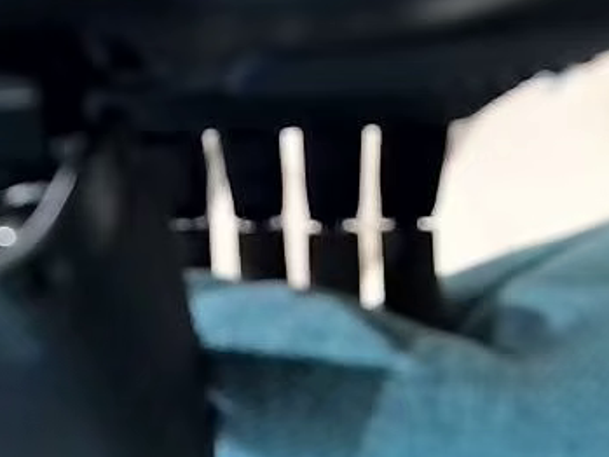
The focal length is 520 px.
Input: Tell me the distance from the camera to the point at <178, 6>. (Unit: cm) Tell me briefly.
Output: Roughly 6.0 cm from the viewpoint.
Input: Tell me how much more distant the point at <316, 370> is than the point at <501, 84>. (Unit: cm) Tell me briefly.
Output: 4.2 cm.
Input: What's the depth of the point at <496, 395> in this frame? (Unit: cm) Tell me briefly.
Output: Looks like 11.3 cm.
Input: distance from camera to the point at <311, 274>? (Unit: cm) Answer in a sentence.
Output: Its depth is about 11.9 cm.
